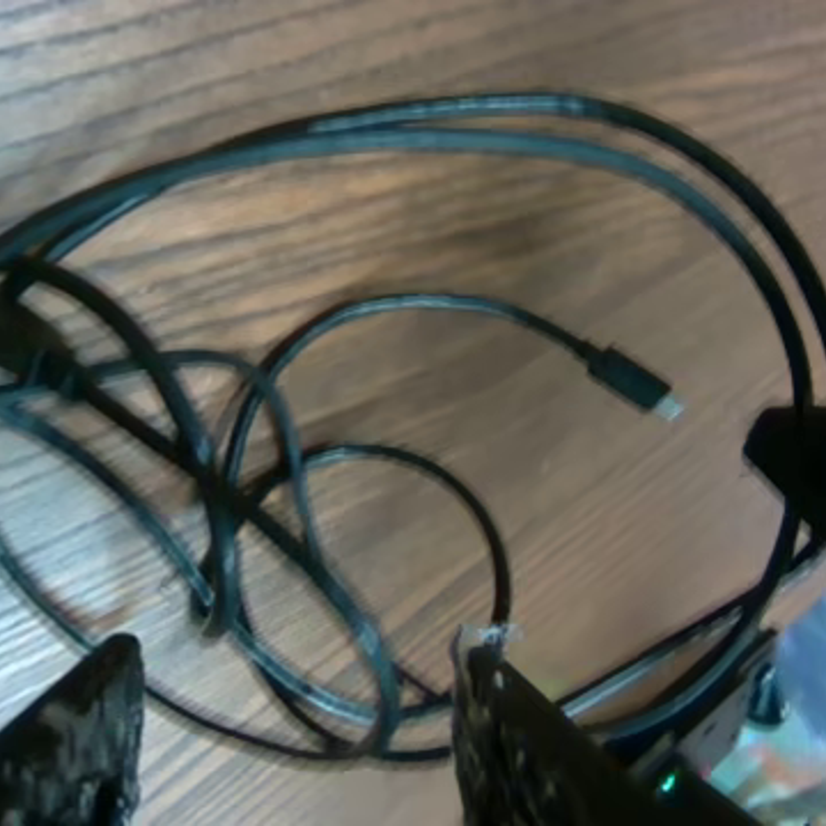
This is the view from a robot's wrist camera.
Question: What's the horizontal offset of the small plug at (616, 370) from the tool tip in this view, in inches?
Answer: Right: 3.7 in.

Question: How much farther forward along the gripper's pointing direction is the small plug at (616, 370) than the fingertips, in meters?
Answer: 0.139 m.

